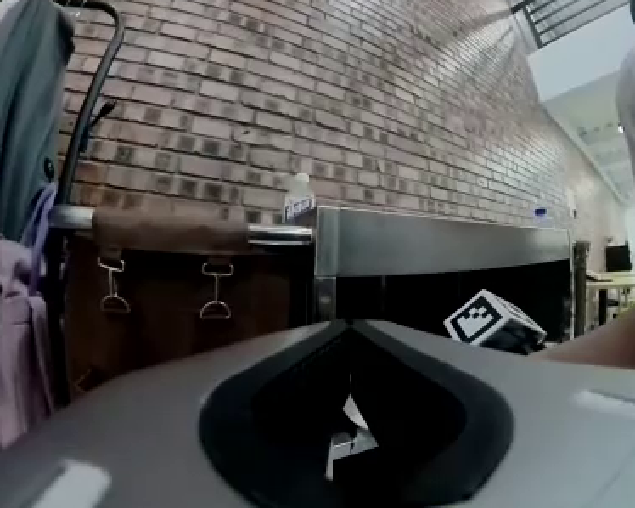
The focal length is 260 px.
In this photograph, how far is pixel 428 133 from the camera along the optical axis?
0.974 m

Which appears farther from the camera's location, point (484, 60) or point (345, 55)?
point (484, 60)

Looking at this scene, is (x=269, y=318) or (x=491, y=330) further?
(x=269, y=318)

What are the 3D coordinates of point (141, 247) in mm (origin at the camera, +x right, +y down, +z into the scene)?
(-163, -1, 222)

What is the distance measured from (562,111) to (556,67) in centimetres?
51.4

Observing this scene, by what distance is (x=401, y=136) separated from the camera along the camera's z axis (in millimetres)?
907

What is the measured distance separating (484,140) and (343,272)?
4.687ft

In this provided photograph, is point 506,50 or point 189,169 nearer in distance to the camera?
point 189,169

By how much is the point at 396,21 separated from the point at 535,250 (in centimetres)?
125.5

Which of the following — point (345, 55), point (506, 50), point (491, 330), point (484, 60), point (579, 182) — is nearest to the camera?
point (491, 330)

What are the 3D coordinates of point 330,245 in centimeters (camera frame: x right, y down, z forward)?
(1.3, -0.9, 27.8)

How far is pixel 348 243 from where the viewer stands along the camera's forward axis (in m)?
0.285

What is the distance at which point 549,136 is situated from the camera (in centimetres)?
171.2

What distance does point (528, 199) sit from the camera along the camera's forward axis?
138.8 centimetres

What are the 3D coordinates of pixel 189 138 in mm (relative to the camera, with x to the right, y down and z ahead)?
(-354, -295, 618)

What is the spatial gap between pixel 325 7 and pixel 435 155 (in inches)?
31.64

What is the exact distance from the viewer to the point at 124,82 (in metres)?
0.529

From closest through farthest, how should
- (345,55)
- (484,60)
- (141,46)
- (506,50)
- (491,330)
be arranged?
(491,330) → (141,46) → (345,55) → (484,60) → (506,50)

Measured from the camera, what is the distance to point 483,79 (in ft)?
3.999

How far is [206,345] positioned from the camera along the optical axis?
27.1cm

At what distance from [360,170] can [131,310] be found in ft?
2.499

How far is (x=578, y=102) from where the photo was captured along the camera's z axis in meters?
1.536

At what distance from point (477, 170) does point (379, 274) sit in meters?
1.202
